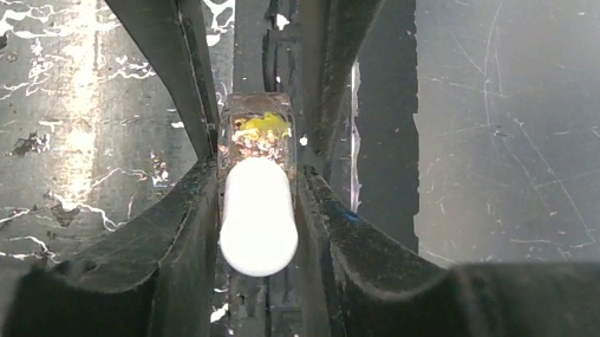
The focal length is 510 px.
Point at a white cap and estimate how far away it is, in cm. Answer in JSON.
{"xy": [256, 241], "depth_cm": 10.4}
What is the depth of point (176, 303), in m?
0.072
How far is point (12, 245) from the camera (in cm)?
35.4
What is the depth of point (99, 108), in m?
0.375
